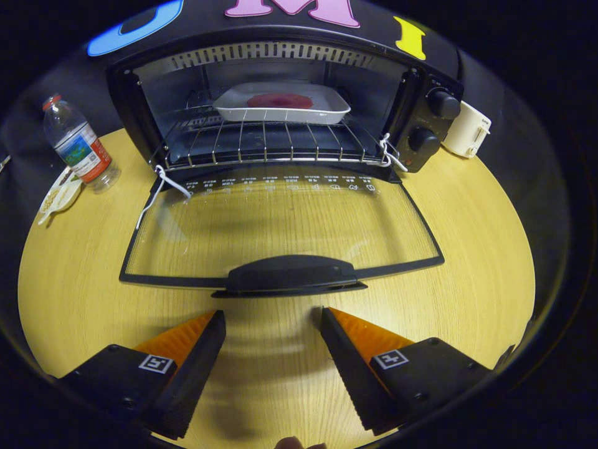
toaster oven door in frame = yep
